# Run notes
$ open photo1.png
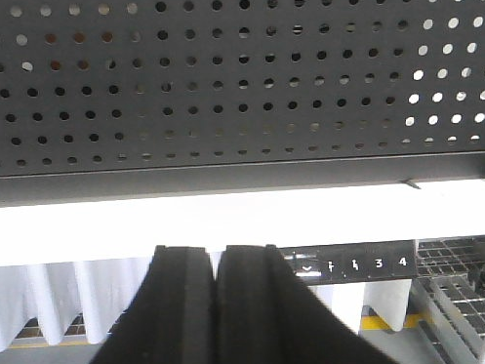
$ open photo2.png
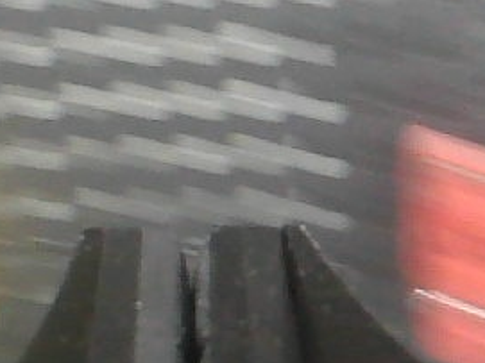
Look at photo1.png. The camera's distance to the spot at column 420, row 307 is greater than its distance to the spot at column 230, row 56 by 104.8 cm.
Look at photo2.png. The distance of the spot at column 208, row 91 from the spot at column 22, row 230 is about 7.5 cm.
